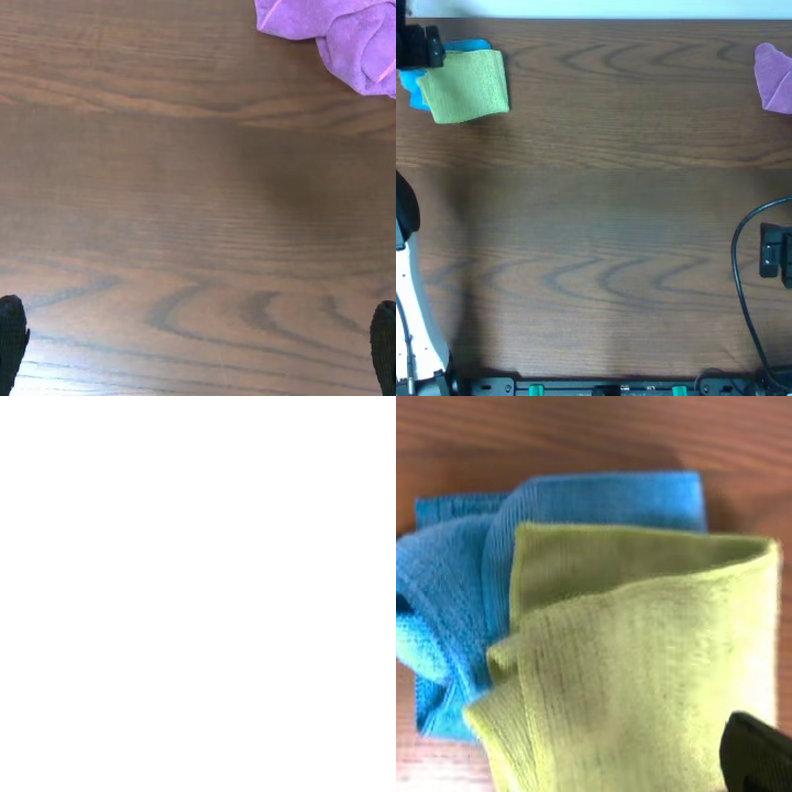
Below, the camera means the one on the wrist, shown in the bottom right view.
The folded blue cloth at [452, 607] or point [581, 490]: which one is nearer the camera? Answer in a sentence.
Of the folded blue cloth at [452, 607] and point [581, 490], the one in front from the camera's view is the folded blue cloth at [452, 607].
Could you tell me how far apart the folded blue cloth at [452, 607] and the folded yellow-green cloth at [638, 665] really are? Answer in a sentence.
Measured point to point, the folded blue cloth at [452, 607] and the folded yellow-green cloth at [638, 665] are 8.4 cm apart.
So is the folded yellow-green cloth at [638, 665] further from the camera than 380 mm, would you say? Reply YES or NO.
NO.
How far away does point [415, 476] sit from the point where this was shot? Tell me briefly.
The depth of point [415, 476] is 20.2 cm.
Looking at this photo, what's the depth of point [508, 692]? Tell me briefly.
The range from the camera to point [508, 692] is 14.8 cm.
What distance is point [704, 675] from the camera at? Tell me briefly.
The range from the camera to point [704, 675] is 17.3 cm.
